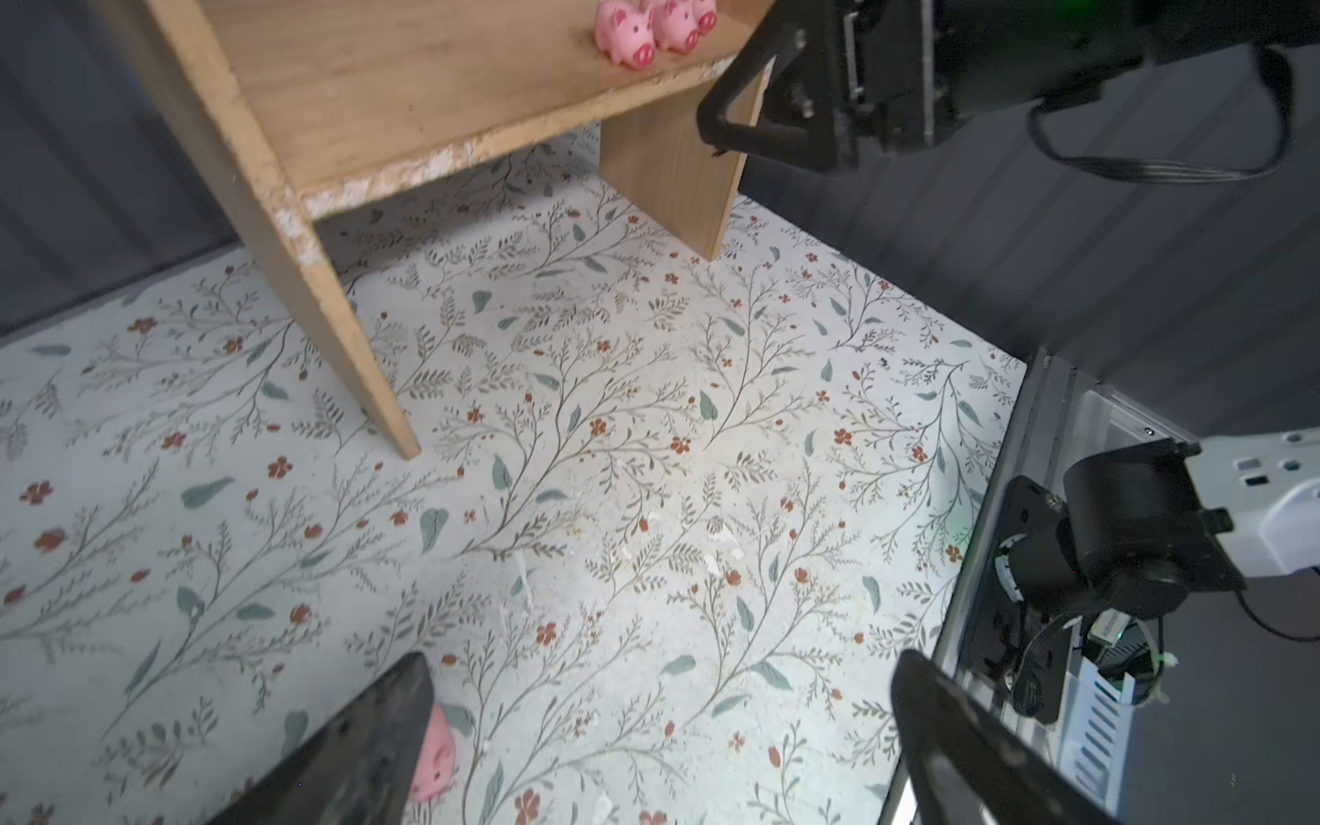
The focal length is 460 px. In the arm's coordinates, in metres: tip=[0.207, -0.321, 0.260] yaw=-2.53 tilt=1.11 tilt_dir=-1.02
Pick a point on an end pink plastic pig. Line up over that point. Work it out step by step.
End pink plastic pig: at (433, 777)
Going straight down, the gripper lands at: (605, 748)
Offset right in the picture ≈ -0.094 m
Offset up in the picture ≈ -0.014 m
Picture right, in the arm's axes = (cos(yaw), sin(yaw)) = (cos(-2.53), sin(-2.53)) = (-0.819, -0.574)
Picture up, in the arm's axes = (-sin(yaw), cos(yaw)) = (0.574, -0.819)
Move = offset right * picture right + offset up * picture up = -0.094 * (-0.819, -0.574) + (-0.014) * (0.574, -0.819) = (0.069, 0.065) m
Target = tip + move = (0.207, -0.321) + (0.069, 0.065) = (0.276, -0.256) m
Distance to move = sqrt(0.069^2 + 0.065^2) = 0.095 m
Lined up already (within 0.02 m)? 0.095 >= 0.02, so no
